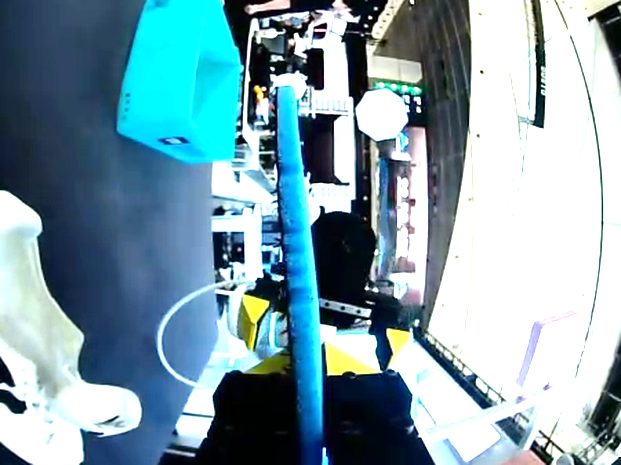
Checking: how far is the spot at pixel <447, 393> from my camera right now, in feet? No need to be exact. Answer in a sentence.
It's 10 feet away.
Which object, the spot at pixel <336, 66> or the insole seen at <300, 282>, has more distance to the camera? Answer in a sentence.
The spot at pixel <336, 66> lies farther out.
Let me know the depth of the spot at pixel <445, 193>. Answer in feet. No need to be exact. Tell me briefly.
20 feet or so.
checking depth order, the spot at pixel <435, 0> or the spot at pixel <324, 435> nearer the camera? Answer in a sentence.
That would be the spot at pixel <324, 435>.
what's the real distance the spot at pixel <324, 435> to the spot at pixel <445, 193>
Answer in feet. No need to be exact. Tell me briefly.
Around 22 feet.
